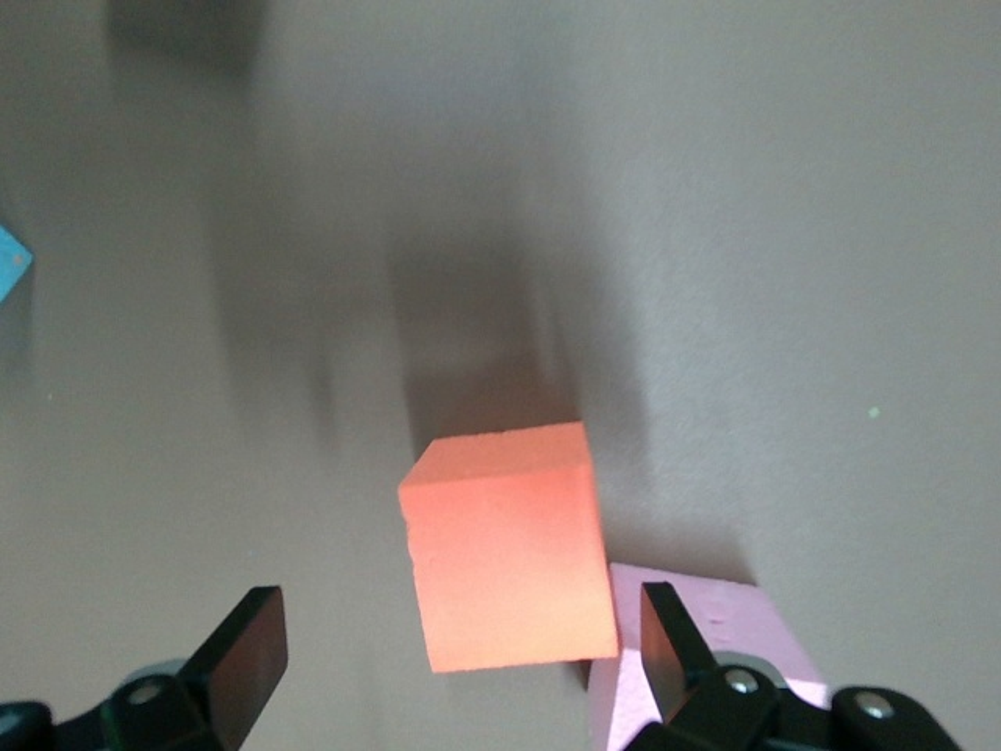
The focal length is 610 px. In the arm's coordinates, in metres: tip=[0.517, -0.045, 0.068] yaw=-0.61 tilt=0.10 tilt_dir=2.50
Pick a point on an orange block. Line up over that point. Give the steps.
Orange block: at (504, 549)
Going straight down, the gripper lands at: (472, 573)
Error right in the image: about 0.010 m
Error up in the image: about 0.007 m
Image right, in the arm's axes = (cos(yaw), sin(yaw)) = (cos(-0.61), sin(-0.61)) = (0.820, -0.573)
Image up, in the arm's axes = (-sin(yaw), cos(yaw)) = (0.573, 0.820)
Move = error right * image right + error up * image up = 0.010 * (0.820, -0.573) + 0.007 * (0.573, 0.820) = (0.012, 0.000) m
Target = tip + move = (0.517, -0.045) + (0.012, 0.000) = (0.529, -0.045) m
Distance to move = sqrt(0.012^2 + 0.000^2) = 0.012 m
Lined up already (within 0.02 m)? 0.012 < 0.02, so yes
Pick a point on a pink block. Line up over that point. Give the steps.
Pink block: at (745, 623)
Going straight down, the gripper lands at: (472, 573)
Error right in the image: about 0.087 m
Error up in the image: about -0.027 m
Image right, in the arm's axes = (cos(yaw), sin(yaw)) = (cos(-0.61), sin(-0.61)) = (0.820, -0.573)
Image up, in the arm's axes = (-sin(yaw), cos(yaw)) = (0.573, 0.820)
Move = error right * image right + error up * image up = 0.087 * (0.820, -0.573) + (-0.027) * (0.573, 0.820) = (0.056, -0.072) m
Target = tip + move = (0.517, -0.045) + (0.056, -0.072) = (0.573, -0.117) m
Distance to move = sqrt(0.056^2 + (-0.072)^2) = 0.091 m
Lined up already (within 0.02 m)? 0.091 >= 0.02, so no
